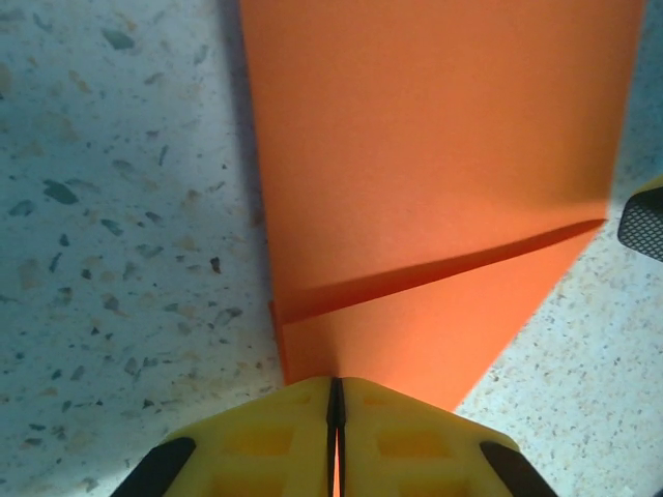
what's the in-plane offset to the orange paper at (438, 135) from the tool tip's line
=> The move is 2.3 cm right and 5.4 cm up.
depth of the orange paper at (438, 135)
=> It's about 9.2 cm away.
